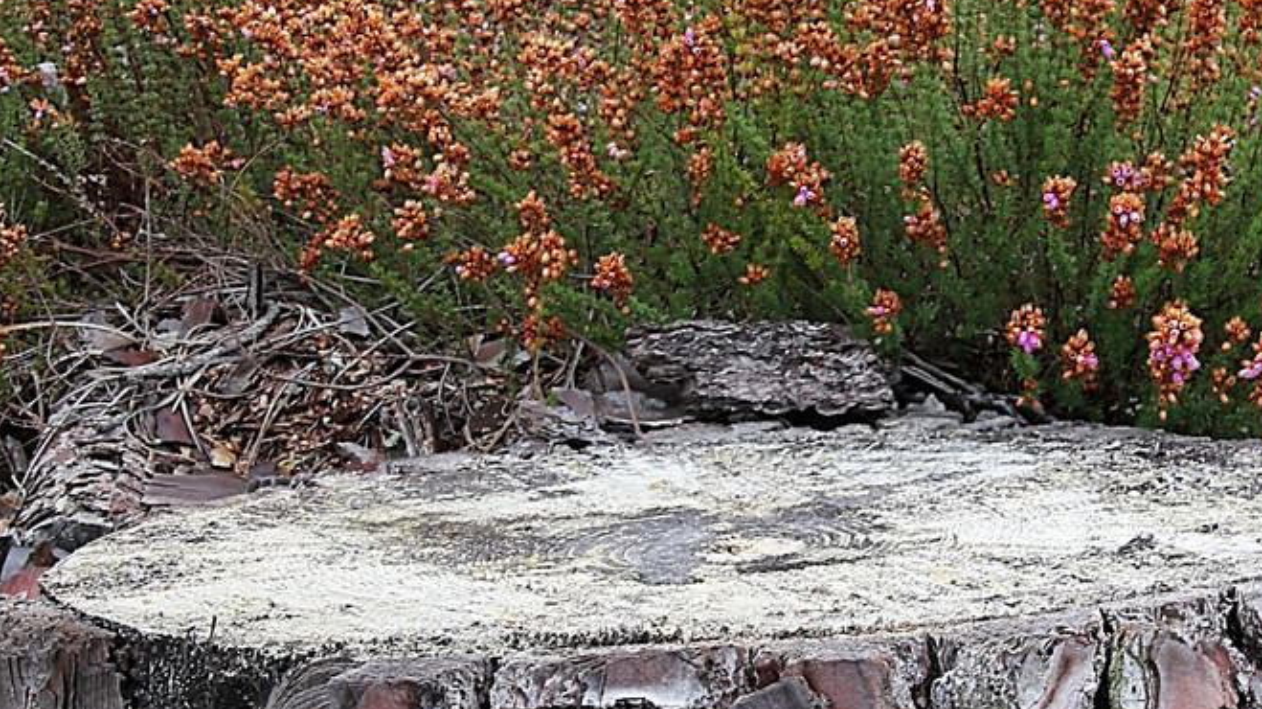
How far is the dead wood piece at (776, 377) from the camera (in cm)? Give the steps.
Edge pixels: (632, 369), (889, 372)
Physical span ≈ 26.9 cm
Span in pixels = √((889 − 632)² + (372 − 369)²) = 257 px
Focal length ≈ 2260 px
Distance = focal length × physical span / span in pixels = 2260 × 26.9 / 257 = 236.6 cm
